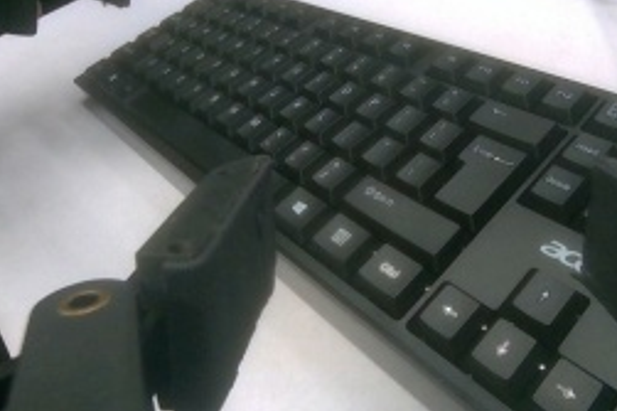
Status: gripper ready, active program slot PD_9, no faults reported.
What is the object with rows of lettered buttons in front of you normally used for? Typing on a computer
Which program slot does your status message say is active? The active program slot is PD_9.
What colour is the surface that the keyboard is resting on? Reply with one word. White
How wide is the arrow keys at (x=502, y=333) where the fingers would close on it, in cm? 1.5 cm
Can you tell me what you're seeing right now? I see a black Acer keyboard lying at an angle on a pale surface, with dark gripper parts at the edges of the view.
